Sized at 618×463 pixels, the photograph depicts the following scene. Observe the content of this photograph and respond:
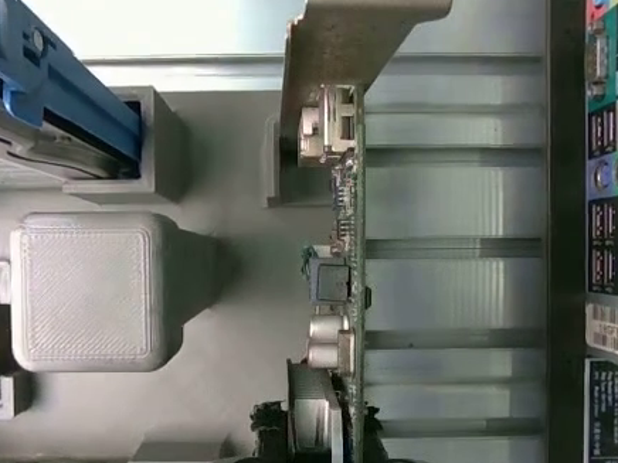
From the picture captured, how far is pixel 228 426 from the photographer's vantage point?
0.767 ft

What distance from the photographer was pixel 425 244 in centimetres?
24.5

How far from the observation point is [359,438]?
0.12m

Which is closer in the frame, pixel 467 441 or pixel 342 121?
pixel 342 121

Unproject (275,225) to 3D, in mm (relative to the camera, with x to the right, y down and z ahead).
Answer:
(-14, -2, 238)

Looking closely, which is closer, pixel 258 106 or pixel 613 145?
pixel 613 145

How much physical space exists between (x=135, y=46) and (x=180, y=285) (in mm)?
164

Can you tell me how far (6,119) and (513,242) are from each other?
0.20 meters

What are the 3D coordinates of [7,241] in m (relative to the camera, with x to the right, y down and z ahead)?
(-0.128, 0.004, 0.230)

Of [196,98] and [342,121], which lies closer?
[342,121]

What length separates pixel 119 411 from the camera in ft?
0.76

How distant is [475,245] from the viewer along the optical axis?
0.804 ft

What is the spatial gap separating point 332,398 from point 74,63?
0.338ft

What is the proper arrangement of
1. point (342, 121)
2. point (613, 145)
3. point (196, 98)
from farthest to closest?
point (196, 98), point (613, 145), point (342, 121)

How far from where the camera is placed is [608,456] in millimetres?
228

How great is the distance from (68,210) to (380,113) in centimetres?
13.9

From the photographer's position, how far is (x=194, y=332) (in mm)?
234

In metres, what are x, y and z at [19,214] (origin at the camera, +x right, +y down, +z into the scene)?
(-0.123, -0.007, 0.231)

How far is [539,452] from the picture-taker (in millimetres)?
242

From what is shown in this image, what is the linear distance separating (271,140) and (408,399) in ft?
0.42

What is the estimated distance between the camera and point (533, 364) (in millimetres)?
243

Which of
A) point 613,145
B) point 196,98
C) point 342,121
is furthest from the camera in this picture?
point 196,98

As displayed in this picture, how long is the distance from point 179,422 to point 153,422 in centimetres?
1.1
